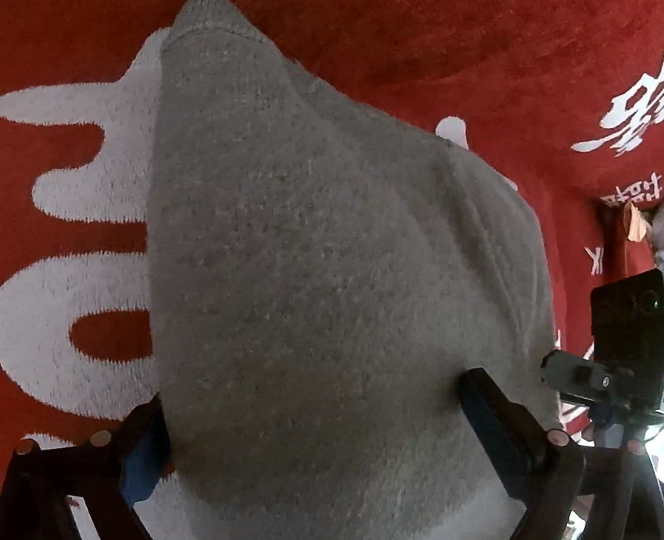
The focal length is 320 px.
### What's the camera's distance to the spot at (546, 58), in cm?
11

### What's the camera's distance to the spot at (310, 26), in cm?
11

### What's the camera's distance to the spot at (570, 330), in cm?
37

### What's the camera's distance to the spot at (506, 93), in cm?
15

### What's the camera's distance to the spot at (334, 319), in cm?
9

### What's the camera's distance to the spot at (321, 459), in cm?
8

